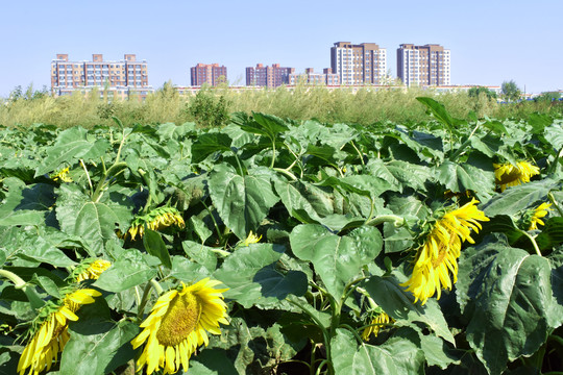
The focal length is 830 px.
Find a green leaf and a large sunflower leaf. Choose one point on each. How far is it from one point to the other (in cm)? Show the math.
Green leaf: pixel (407, 305), depth ~ 193.6 cm
Large sunflower leaf: pixel (336, 252), depth ~ 190.4 cm
Gap in the image plane ~ 21.0 cm
Depth gap = 193.6 - 190.4 = 3.2 cm
Straight-line distance = sqrt(gap in the image plane**2 + depth gap**2) = sqrt(21.0**2 + 3.2**2) = 21.2 cm
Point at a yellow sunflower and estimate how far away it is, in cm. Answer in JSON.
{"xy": [443, 251], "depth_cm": 189.8}
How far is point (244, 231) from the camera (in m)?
2.04
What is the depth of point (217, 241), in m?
2.14
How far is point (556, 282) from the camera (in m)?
1.94
